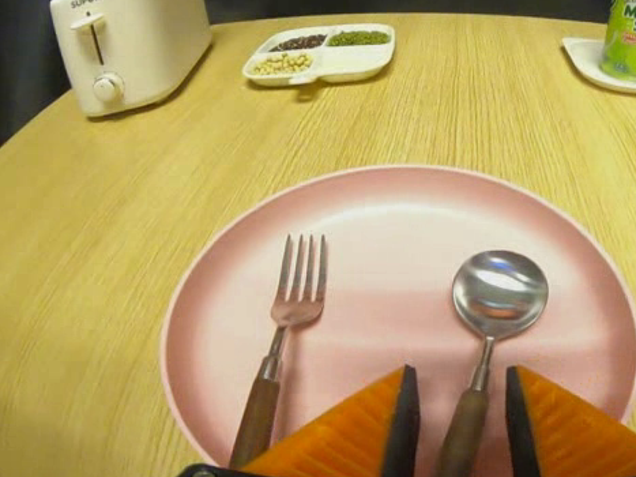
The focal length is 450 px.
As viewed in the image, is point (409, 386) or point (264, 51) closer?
point (409, 386)

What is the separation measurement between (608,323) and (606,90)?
0.30 meters

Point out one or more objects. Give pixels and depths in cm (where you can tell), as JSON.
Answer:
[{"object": "table", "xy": [29, 326]}, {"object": "pink plate", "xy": [398, 231], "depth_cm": 23.6}, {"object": "spoon", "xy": [482, 340], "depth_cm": 17.9}]

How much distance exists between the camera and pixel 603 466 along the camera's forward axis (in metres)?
0.07

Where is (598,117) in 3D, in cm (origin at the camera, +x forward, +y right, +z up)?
(29.8, 22.4, 11.3)

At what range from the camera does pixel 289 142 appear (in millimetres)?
338

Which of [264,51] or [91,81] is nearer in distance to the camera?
[91,81]

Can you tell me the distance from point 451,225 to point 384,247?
0.04 m

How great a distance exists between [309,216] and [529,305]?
0.13 m

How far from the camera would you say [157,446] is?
16.7 cm

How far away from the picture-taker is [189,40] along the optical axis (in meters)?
0.46

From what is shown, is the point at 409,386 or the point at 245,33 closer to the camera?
the point at 409,386

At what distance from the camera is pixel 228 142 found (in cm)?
35.5

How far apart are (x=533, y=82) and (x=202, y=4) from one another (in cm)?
42.1

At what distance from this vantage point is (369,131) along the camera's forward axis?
0.33 metres

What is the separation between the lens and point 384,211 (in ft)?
0.81

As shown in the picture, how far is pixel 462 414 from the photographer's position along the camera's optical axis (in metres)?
0.14

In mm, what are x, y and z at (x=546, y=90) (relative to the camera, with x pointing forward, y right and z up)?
(343, 201, 154)
